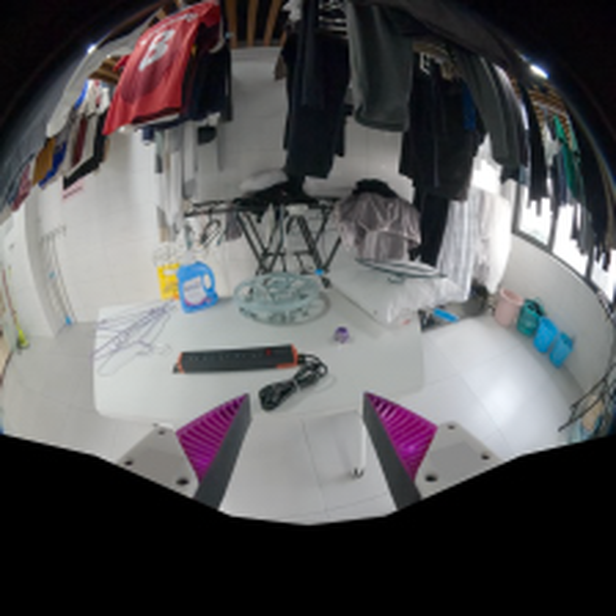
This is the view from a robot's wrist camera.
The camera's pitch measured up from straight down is 60 degrees.
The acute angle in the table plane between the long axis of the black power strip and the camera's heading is 78 degrees.
